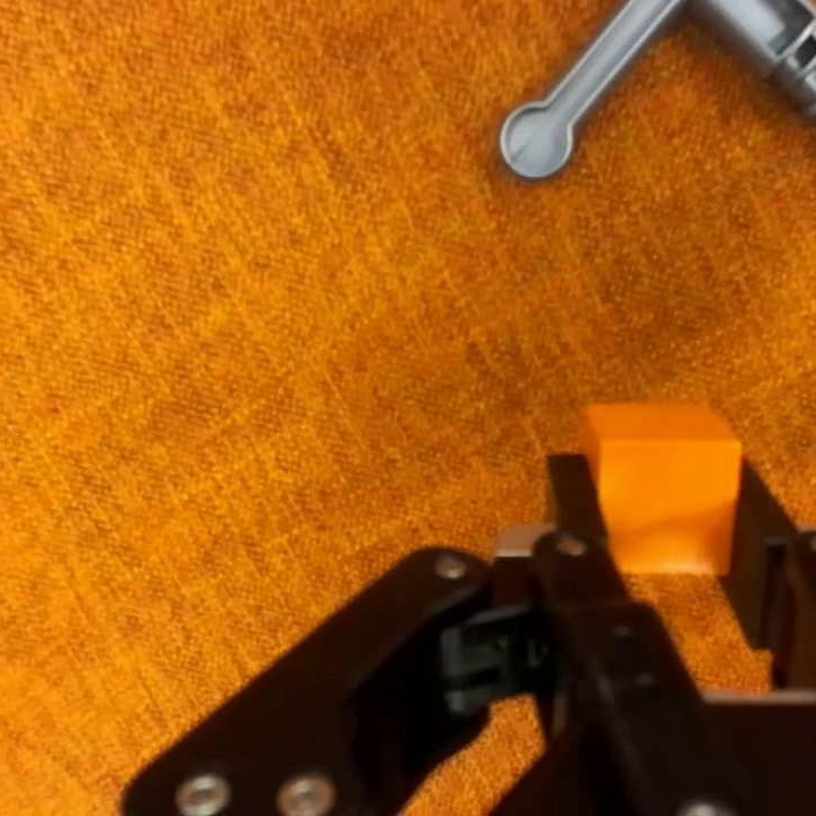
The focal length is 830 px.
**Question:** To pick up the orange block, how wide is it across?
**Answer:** 2.5 centimetres.

